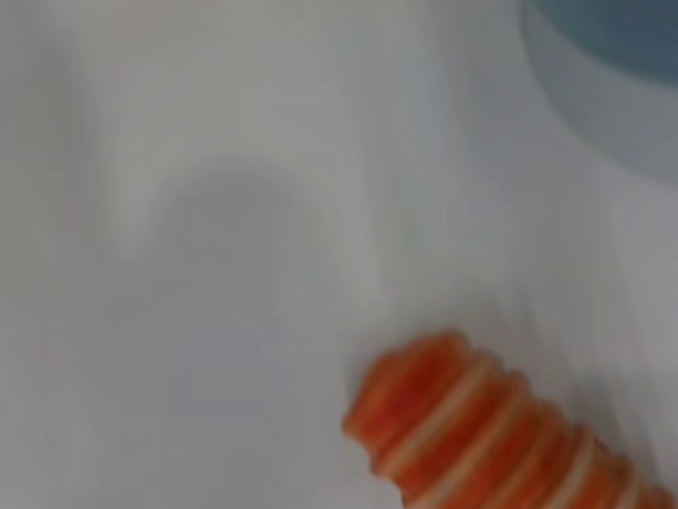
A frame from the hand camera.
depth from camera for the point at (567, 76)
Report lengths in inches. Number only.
10.4
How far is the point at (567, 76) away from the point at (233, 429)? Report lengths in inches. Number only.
7.3
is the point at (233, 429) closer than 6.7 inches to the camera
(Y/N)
N
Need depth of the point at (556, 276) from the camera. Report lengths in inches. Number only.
10.0
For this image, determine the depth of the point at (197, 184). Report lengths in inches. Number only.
10.2
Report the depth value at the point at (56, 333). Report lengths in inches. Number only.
9.9
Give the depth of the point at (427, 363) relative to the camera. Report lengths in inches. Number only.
9.0
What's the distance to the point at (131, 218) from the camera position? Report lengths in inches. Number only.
10.1
